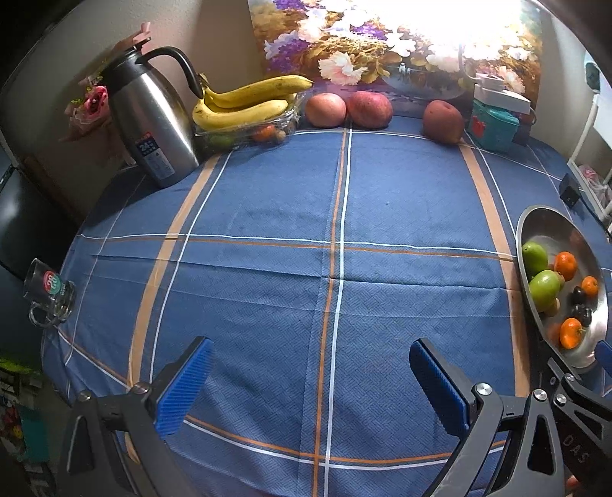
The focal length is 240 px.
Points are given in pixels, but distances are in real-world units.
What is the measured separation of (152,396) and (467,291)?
26.1 cm

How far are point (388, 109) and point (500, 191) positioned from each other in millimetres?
224

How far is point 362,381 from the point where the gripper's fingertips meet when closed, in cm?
9.1

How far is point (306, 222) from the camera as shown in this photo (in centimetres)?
26.5

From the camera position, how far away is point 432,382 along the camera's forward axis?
0.081 metres

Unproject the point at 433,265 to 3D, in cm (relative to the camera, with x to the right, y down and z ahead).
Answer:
(12.9, -0.4, 22.0)

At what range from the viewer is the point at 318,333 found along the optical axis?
0.206 meters

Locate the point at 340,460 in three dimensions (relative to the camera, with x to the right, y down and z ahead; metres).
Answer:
(0.026, 0.161, 0.148)

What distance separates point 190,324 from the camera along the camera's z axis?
225 mm

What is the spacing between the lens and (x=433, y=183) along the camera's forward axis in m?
0.270

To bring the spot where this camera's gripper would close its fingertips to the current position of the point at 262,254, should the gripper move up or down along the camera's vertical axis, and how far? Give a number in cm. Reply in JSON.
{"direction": "up", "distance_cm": 5.1}

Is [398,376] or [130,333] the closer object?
[398,376]

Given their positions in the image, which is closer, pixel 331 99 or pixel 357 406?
pixel 357 406

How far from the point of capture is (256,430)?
6.61 inches

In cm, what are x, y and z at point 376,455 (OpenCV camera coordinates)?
(5.6, 15.7, 14.5)

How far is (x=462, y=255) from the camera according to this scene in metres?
0.220

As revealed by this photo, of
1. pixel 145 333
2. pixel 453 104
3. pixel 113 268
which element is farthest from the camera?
pixel 453 104

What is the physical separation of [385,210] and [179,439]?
342 mm

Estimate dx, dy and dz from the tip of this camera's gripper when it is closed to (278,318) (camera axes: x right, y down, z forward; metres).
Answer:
(-0.029, 0.012, 0.087)

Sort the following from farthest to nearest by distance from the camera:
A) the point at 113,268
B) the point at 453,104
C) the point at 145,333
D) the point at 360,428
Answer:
the point at 453,104, the point at 113,268, the point at 145,333, the point at 360,428

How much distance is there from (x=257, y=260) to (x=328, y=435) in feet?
0.616

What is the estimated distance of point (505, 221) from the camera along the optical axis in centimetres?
23.0

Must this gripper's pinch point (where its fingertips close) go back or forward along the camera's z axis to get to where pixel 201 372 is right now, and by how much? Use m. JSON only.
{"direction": "back", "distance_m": 0.037}

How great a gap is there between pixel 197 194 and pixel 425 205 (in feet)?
1.068

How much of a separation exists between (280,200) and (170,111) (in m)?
0.252

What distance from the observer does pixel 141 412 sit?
0.051m

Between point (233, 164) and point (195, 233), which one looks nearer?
point (195, 233)
